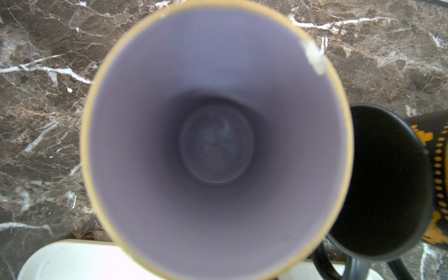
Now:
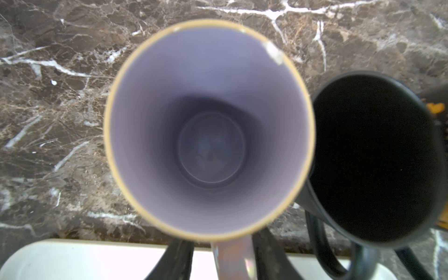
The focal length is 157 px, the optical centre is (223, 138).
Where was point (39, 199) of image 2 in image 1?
[56, 202]
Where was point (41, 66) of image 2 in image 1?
[57, 74]
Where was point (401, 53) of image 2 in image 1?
[400, 70]
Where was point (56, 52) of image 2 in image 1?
[71, 60]
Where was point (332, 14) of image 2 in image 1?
[336, 30]
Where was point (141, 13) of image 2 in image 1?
hidden
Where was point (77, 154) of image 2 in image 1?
hidden
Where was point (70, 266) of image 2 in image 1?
[85, 265]
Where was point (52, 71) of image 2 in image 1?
[68, 79]
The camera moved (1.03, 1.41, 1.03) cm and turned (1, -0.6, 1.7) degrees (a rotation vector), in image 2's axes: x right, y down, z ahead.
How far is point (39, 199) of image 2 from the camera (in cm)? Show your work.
In image 1: (56, 202)
Lens distortion: small
With the camera's turn undone = (56, 202) rotated by (-1, 0.6, -1.7) degrees = (60, 209)
Parallax in x = 60 − 39 = 21 px
Pixels from centre = 60 − 223 = -163 px
Depth = (focal length × move right − pixels from centre × move ahead) ÷ parallax = (157 × 1.03 − (-163) × 1.03) ÷ 21 = (161.71 − (-167.89)) ÷ 21 = 329.6 ÷ 21 = 15.7 cm
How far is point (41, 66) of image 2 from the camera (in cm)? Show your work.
In image 1: (57, 74)
Lens distortion: small, but non-square pixels can throw off triangulation
Estimated depth ≈ 17.6 cm
